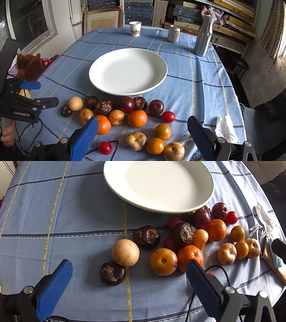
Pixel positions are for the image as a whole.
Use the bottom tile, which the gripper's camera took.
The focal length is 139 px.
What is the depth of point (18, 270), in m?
0.206
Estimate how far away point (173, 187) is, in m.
0.294
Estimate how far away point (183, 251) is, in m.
0.204
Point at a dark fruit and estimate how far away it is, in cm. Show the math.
Location: (112, 273)
Edge pixels: (100, 267), (123, 280)
Size in pixels = √((123 - 100)² + (280 - 267)²) = 26 px
True size ≈ 4.0 cm
Depth = focal length × true size / size in pixels = 139 × 4.0 / 26 = 21.4 cm
